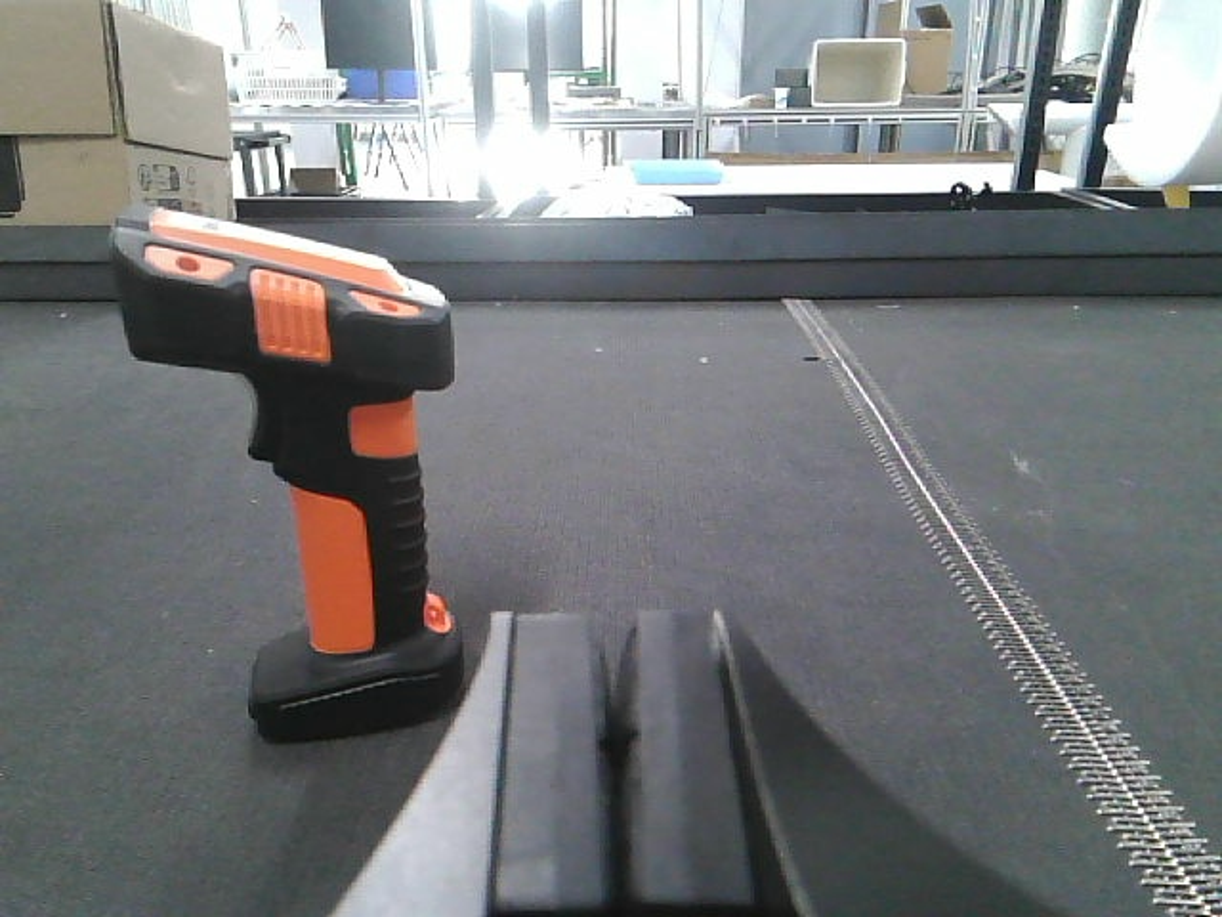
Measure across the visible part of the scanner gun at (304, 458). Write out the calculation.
Actual size ≈ 18.2 cm
Endpoints: (275, 232), (340, 734)
Size in the image = √((340 - 275)² + (734 - 232)²) = 506 px
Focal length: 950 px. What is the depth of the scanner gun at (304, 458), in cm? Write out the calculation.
Depth = focal length · actual size / size in the image = 950 · 18.2 / 506 = 34.2 cm
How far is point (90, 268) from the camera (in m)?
0.980
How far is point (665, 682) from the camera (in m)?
0.097
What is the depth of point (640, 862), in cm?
7.6
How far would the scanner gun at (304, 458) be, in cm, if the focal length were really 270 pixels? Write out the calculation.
Depth = focal length · actual size / size in the image = 270 · 18.2 / 506 = 9.7 cm
